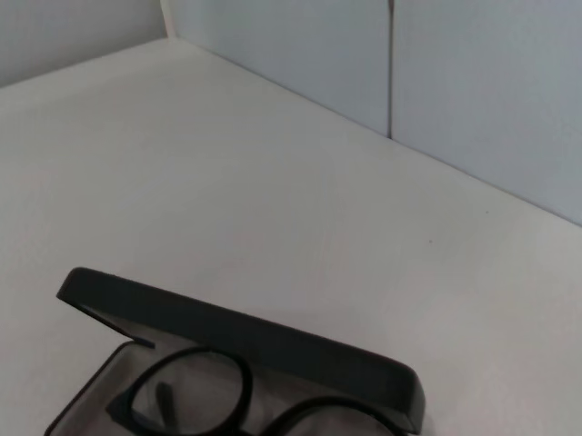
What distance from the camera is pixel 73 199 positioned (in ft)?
1.827

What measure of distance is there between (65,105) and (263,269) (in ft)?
1.385

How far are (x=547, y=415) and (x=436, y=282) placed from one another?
126mm

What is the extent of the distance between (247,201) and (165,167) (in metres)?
0.114

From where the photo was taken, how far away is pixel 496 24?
435 millimetres

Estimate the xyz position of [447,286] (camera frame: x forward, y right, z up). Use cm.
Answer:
(43.6, 11.9, -5.3)

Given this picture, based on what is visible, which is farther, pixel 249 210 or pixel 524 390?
pixel 249 210

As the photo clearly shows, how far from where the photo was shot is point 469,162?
20.91 inches

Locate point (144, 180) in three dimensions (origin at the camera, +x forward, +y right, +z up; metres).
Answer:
(0.578, -0.160, 0.041)

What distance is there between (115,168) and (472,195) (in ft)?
1.218

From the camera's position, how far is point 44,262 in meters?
0.485

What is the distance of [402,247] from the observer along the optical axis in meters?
0.476

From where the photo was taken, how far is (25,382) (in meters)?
0.390

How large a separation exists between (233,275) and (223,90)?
0.355 metres

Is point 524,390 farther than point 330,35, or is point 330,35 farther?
point 330,35

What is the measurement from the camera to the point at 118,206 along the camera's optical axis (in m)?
0.544

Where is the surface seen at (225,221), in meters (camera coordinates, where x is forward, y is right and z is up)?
(0.518, -0.067, -0.002)

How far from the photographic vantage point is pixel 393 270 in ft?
1.493

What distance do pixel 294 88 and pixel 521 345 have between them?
43.9 centimetres

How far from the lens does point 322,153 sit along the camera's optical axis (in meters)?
0.600
